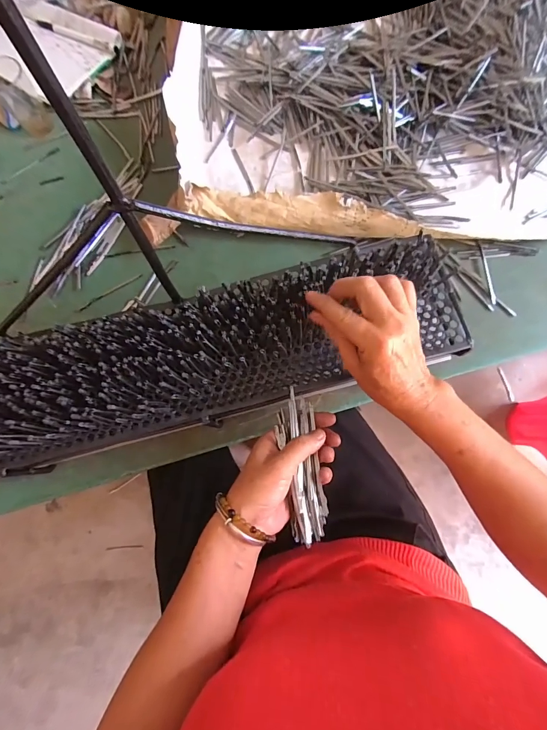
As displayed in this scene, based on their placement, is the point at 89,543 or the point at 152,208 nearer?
the point at 152,208

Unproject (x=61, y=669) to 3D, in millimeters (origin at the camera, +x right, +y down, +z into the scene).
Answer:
(-562, 805, 913)

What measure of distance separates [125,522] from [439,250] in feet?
3.42

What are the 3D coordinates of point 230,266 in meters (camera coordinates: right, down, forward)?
(-0.062, -0.142, 0.500)

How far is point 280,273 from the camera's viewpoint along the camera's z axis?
365mm

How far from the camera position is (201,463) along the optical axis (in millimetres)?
486

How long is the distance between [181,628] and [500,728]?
0.22 meters

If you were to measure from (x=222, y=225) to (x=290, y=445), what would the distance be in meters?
0.20

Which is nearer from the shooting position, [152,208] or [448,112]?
[152,208]

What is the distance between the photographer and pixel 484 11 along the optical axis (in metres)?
0.53

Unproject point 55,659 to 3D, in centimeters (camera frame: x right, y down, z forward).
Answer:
(-57.7, 77.8, 91.2)

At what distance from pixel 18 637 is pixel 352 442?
43.13 inches

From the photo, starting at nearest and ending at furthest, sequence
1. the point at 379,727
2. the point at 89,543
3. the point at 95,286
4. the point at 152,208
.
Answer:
the point at 379,727 → the point at 152,208 → the point at 95,286 → the point at 89,543

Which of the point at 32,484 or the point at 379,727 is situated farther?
the point at 32,484

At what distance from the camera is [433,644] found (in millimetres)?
226

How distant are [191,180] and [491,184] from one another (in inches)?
16.99

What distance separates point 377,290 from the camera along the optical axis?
11.03 inches

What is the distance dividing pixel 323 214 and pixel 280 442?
12.21 inches

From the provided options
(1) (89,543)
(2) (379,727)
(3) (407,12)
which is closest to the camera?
(2) (379,727)

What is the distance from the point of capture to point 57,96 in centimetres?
17.6

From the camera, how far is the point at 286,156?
1.755 feet

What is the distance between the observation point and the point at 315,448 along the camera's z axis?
1.082 feet

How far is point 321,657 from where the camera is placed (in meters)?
0.24
